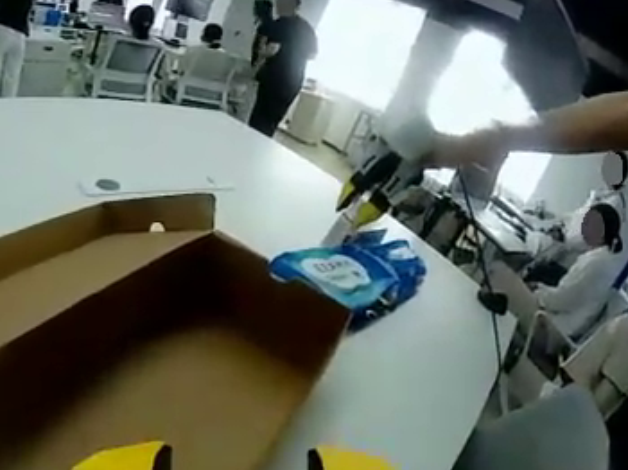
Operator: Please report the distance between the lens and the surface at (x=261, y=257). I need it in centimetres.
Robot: 34.4
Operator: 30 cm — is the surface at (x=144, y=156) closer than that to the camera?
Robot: nope
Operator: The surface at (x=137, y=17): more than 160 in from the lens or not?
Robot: nope
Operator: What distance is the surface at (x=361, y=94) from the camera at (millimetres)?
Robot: 4686
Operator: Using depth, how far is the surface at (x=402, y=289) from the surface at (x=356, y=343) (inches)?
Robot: 6.6
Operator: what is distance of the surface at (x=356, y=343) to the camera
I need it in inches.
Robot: 17.7
